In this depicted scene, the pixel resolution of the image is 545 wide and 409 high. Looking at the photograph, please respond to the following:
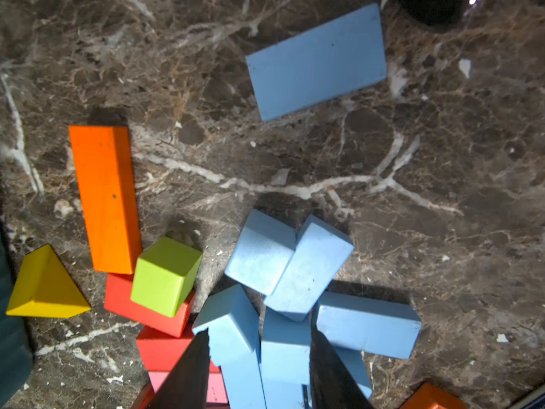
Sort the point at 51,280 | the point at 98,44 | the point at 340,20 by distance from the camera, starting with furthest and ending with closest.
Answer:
the point at 51,280, the point at 98,44, the point at 340,20

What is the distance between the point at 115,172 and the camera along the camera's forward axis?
13.0 centimetres

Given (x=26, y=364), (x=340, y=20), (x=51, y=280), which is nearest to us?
(x=340, y=20)

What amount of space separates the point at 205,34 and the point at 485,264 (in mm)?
203

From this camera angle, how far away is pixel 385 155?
133 millimetres

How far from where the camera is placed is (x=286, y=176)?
0.457ft

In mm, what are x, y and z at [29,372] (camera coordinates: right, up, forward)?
(-219, -141, 187)

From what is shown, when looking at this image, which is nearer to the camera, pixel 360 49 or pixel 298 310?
pixel 360 49

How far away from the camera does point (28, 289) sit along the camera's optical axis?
14.8 centimetres

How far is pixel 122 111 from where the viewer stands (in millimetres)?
135

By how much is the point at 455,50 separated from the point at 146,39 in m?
0.159

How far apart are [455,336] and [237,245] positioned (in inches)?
6.23

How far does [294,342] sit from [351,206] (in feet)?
0.272

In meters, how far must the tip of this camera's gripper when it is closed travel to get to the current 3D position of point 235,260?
0.040

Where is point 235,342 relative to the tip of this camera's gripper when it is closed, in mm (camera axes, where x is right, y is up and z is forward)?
(-17, -26, 43)

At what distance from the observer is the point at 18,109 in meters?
0.138

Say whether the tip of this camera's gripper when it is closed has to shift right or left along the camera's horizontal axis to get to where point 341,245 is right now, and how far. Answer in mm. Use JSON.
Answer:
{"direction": "right", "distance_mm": 45}

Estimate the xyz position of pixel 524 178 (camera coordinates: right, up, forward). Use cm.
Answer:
(13.4, 1.3, 13.2)

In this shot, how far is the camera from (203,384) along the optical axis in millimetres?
80

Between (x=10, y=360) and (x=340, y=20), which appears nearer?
(x=340, y=20)

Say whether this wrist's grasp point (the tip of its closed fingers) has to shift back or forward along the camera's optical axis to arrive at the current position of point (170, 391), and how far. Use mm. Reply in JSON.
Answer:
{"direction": "back", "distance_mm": 33}

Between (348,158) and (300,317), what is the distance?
0.096 m

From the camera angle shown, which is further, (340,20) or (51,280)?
(51,280)

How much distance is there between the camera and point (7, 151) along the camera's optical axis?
0.478 ft

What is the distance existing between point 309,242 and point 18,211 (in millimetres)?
213

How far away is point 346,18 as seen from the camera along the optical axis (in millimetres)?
105

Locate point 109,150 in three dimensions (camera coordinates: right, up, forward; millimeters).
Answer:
(-94, 29, 127)
